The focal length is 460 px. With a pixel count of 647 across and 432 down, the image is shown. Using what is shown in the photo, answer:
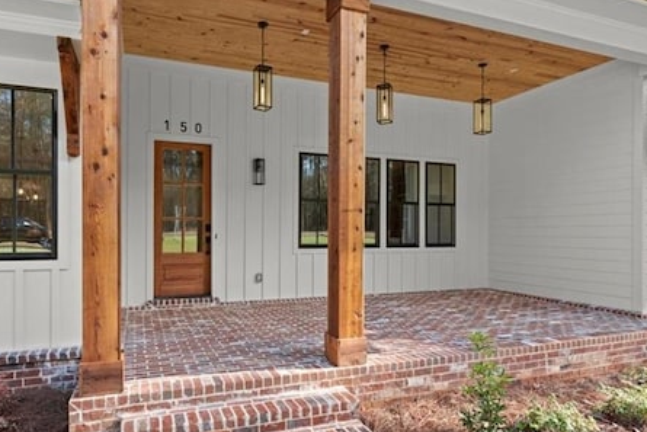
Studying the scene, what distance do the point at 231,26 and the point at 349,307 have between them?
314 centimetres

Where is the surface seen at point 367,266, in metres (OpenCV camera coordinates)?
(0.64, 0.78, 7.09)

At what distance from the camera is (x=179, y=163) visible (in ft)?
19.3

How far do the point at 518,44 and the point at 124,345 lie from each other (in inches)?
205

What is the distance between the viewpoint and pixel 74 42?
340 centimetres

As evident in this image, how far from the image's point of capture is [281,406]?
2.85 m

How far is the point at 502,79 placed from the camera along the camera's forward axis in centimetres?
683

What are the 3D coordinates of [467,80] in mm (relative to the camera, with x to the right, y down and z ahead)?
(1997, -1892, 6814)

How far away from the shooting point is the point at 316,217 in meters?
6.73

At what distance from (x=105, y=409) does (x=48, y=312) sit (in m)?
1.56

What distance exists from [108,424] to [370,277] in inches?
194

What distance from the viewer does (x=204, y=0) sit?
4164 mm

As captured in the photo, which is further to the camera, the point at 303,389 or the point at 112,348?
the point at 303,389

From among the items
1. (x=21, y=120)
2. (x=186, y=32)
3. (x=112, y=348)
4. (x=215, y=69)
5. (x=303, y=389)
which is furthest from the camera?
(x=215, y=69)

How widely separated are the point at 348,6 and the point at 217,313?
353 cm

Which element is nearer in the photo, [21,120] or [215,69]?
[21,120]

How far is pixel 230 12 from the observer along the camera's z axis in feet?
14.5

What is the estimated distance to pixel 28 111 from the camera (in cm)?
374

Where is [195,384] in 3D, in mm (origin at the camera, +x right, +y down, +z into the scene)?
(-819, 1077, 2842)

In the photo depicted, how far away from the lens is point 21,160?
3.70 meters

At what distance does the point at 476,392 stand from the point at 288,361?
130 cm

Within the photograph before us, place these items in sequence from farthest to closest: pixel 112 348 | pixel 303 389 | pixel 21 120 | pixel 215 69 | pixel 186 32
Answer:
pixel 215 69, pixel 186 32, pixel 21 120, pixel 303 389, pixel 112 348
